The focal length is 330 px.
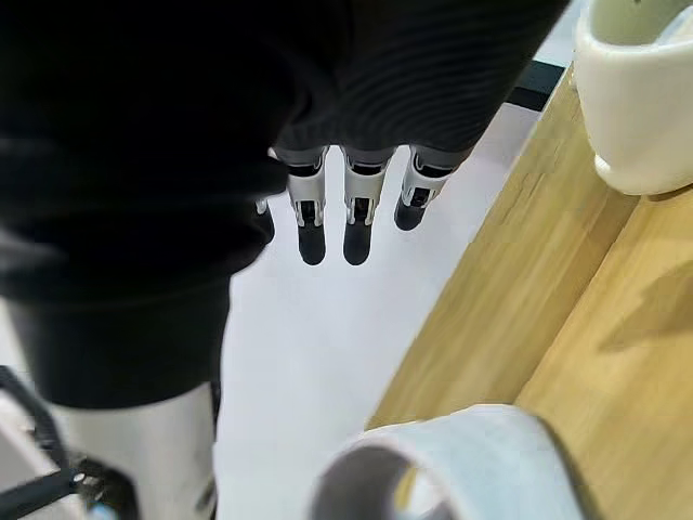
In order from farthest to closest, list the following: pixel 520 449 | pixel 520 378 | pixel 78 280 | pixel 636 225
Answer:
pixel 520 378, pixel 636 225, pixel 520 449, pixel 78 280

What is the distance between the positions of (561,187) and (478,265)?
2.77 inches

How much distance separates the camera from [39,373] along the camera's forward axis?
0.049 meters

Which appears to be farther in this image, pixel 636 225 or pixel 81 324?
pixel 636 225

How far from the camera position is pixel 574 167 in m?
0.208

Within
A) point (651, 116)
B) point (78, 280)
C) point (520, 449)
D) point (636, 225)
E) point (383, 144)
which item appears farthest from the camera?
point (636, 225)

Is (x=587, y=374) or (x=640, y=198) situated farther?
(x=640, y=198)

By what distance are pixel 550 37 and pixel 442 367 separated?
0.269 meters

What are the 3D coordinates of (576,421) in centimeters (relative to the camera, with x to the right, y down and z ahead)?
(9.1, 5.7, 12.3)

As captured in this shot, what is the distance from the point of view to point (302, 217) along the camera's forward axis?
0.428 ft

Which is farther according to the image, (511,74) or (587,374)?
(587,374)

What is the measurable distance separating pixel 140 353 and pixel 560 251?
23.1 centimetres

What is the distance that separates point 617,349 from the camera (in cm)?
12.2

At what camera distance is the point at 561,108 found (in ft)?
0.711

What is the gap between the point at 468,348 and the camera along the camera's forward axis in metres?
0.230

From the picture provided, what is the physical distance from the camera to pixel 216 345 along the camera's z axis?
6.0 centimetres

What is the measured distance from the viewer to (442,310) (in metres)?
0.240

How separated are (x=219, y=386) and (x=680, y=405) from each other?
0.124m

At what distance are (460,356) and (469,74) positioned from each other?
21.4 cm

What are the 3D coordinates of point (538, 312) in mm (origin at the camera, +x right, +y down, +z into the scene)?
(129, 26, 209)

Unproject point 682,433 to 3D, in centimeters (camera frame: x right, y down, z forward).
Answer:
(9.3, 4.4, 8.5)

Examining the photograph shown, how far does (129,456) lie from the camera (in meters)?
0.056
